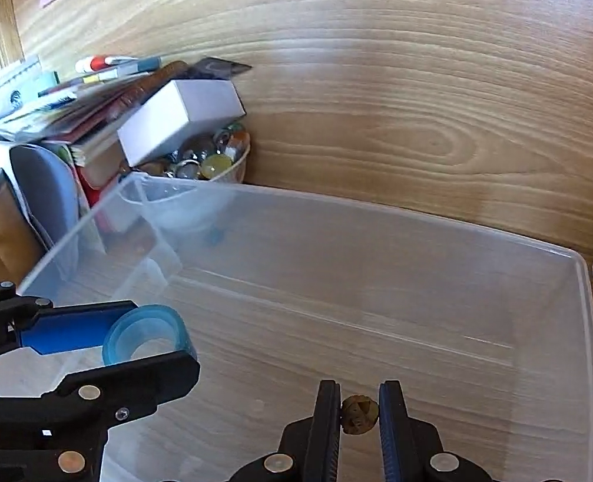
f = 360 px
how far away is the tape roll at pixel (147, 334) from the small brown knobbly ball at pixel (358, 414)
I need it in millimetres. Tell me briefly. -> Close to 96 mm.
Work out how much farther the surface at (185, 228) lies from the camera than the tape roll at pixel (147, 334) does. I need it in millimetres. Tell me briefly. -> Around 86 mm deeper.
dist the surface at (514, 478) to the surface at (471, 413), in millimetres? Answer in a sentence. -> It's about 41 mm.
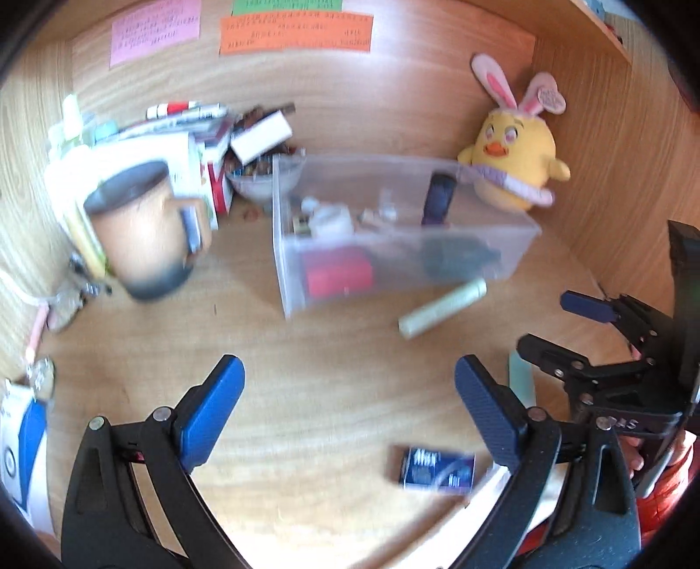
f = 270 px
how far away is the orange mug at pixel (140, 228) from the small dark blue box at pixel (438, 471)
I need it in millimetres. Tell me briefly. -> Close to 276 mm.
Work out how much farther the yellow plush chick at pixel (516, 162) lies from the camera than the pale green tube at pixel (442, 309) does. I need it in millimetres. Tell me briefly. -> Around 87 mm deeper.
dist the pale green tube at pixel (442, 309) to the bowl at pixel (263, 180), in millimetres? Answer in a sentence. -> It's about 240 mm.
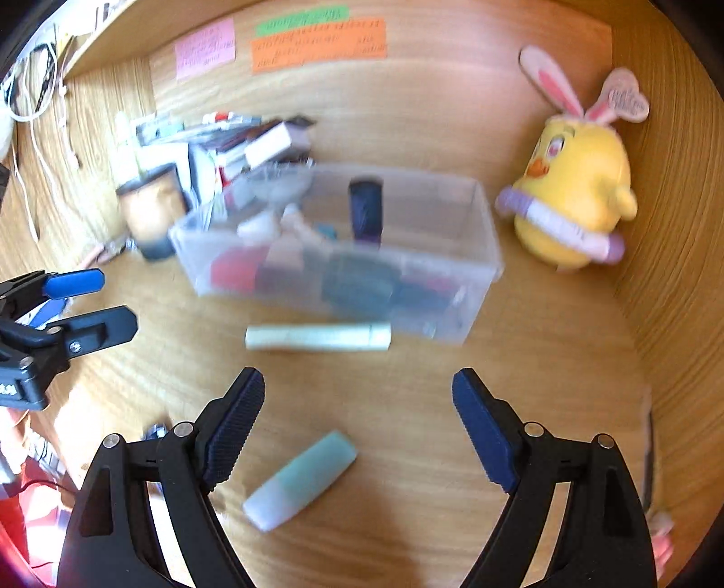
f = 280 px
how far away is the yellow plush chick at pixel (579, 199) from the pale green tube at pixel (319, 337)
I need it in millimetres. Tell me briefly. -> Close to 261 mm.
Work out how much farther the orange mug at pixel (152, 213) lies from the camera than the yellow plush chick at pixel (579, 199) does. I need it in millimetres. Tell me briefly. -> Around 75 mm deeper.
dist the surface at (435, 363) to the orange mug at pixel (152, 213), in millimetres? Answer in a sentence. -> It's about 345 mm.
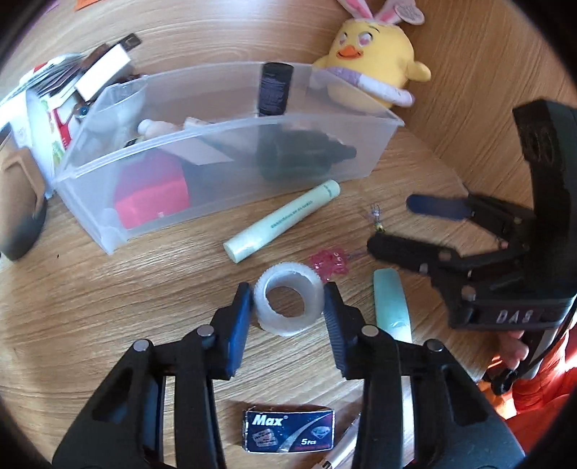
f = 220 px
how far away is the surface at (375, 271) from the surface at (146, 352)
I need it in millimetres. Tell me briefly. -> Close to 144 mm.
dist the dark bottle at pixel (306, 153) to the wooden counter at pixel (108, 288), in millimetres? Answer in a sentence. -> It's about 172 mm.
